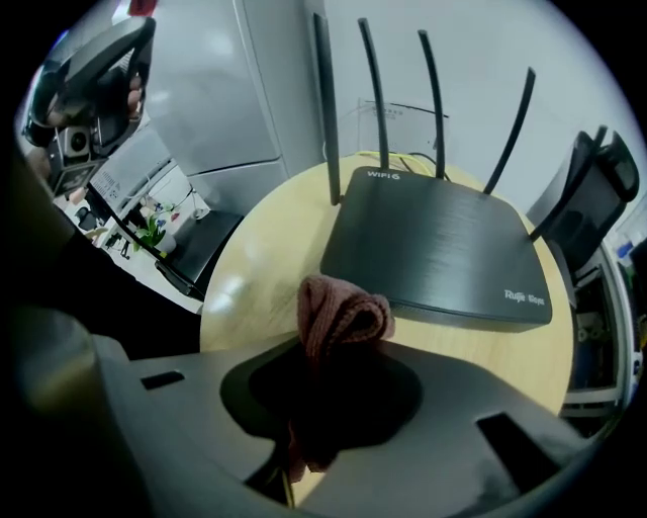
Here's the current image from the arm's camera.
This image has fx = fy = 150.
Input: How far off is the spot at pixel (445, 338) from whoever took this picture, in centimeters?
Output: 10.8
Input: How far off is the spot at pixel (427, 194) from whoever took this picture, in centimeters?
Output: 14.5
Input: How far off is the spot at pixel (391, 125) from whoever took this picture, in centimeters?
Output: 41.1
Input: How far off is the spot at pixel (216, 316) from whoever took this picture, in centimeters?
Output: 14.3
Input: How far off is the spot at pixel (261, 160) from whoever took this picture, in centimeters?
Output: 40.2
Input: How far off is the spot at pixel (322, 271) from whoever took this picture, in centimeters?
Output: 11.1
